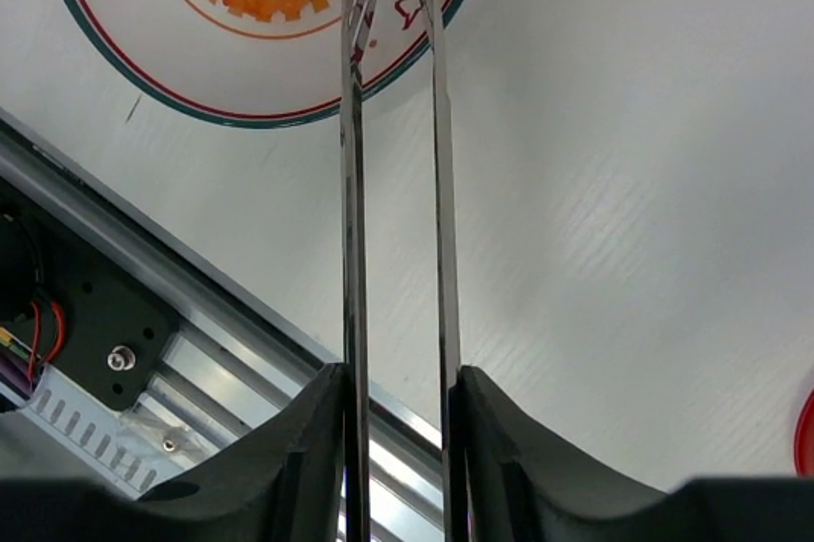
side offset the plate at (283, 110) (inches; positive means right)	-2.0
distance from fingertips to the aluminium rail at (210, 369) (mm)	196
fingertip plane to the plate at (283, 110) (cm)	14.4
